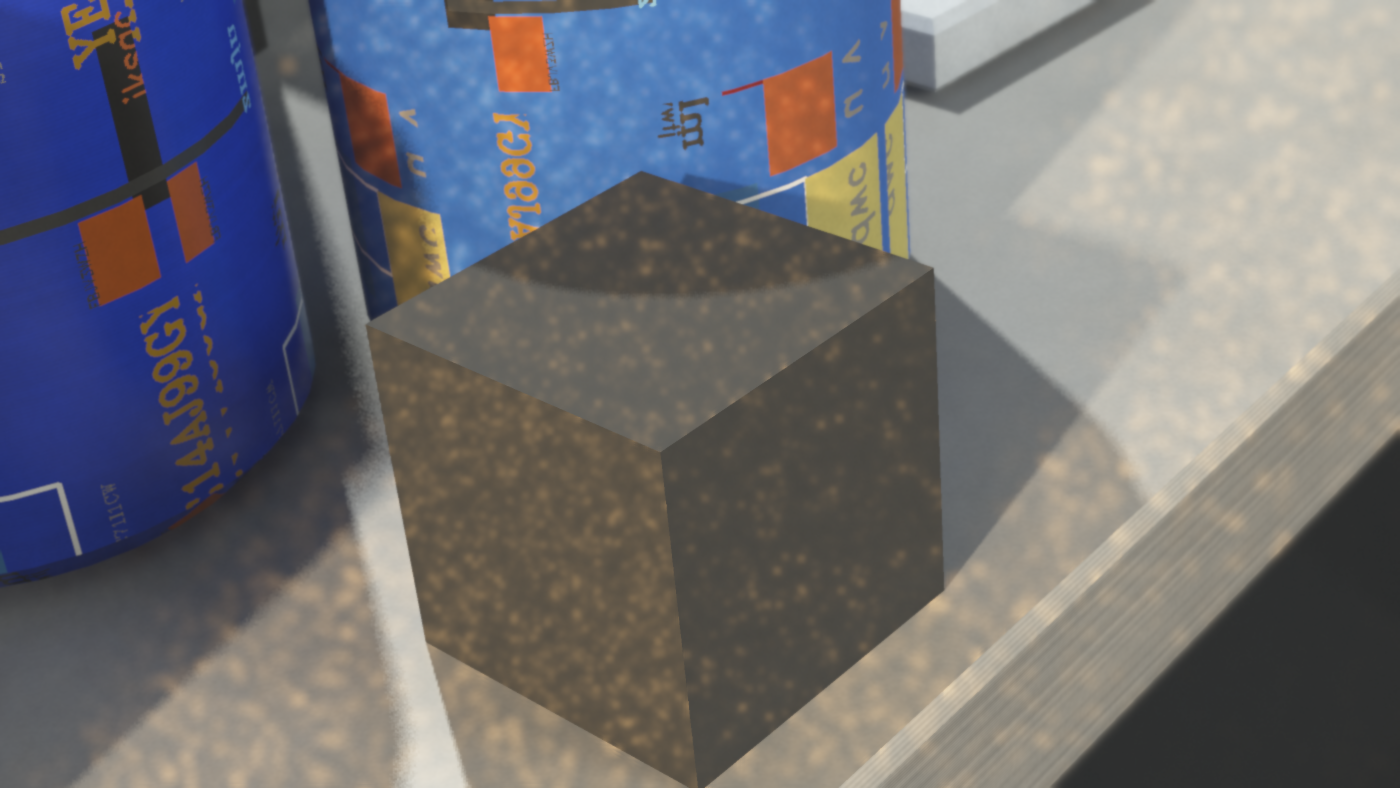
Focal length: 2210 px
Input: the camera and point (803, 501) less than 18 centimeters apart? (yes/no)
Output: No.
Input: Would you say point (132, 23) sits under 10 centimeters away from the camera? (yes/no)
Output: No.
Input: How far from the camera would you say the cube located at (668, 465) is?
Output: 21.9 centimeters.
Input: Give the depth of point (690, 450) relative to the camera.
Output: 22.1 centimeters.
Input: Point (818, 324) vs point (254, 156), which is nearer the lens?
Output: Point (818, 324).
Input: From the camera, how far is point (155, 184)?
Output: 26.7 centimeters.
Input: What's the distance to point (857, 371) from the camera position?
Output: 23.9 centimeters.
